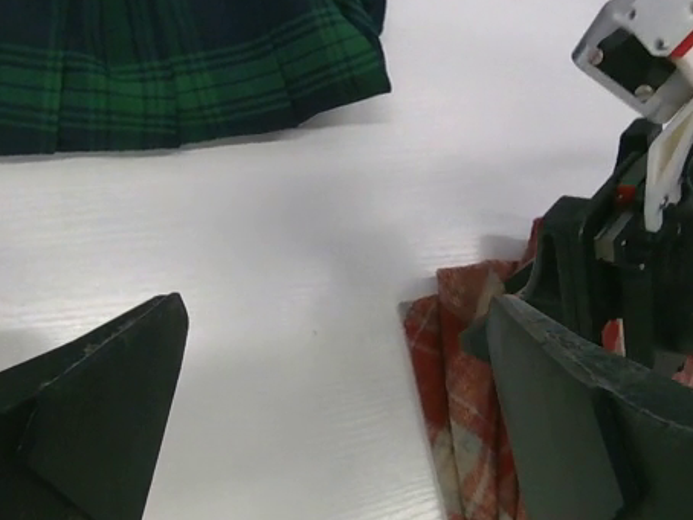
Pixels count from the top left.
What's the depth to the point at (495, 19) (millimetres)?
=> Approximately 423 millimetres.
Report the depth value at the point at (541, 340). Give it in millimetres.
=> Approximately 110 millimetres.
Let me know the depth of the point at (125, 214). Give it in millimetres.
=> Approximately 330 millimetres.
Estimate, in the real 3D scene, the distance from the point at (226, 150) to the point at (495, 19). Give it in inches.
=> Approximately 8.7 inches.
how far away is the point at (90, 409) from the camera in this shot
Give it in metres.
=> Approximately 0.101 metres.
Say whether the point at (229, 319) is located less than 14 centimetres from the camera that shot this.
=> No.
